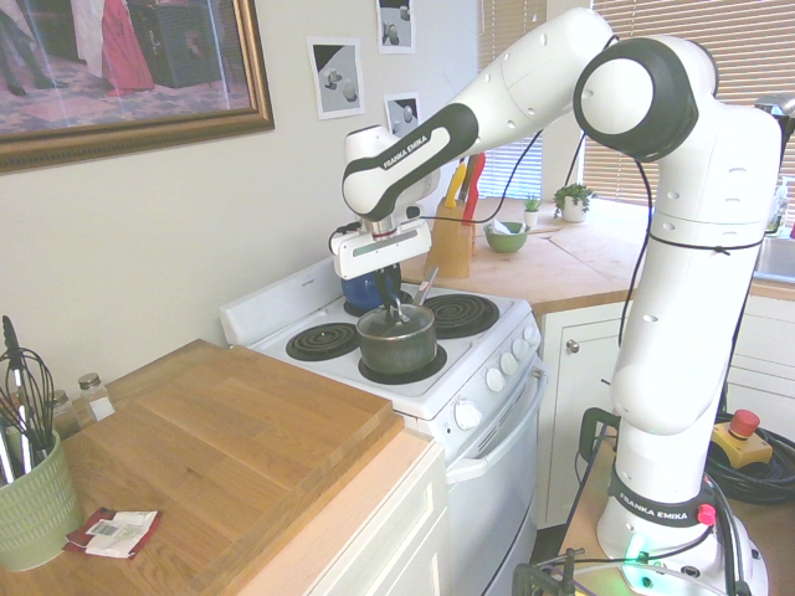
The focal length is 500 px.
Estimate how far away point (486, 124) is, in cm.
64.3
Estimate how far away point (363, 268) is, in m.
0.936
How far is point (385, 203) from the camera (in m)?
0.750
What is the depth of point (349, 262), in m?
0.918
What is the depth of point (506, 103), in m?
0.624
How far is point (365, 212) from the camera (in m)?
0.770
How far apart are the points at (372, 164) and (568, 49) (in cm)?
29.9
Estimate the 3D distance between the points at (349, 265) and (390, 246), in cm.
8.9
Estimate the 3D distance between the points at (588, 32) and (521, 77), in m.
0.083
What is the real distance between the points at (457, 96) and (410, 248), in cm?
36.4
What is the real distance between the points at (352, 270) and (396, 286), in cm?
11.1
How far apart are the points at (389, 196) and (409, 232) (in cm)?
22.7
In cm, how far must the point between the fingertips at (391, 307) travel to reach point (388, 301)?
2.7
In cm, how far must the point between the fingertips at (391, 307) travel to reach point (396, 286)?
5.0
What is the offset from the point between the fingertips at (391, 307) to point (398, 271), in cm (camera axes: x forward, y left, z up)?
-3.3, -1.3, 7.1
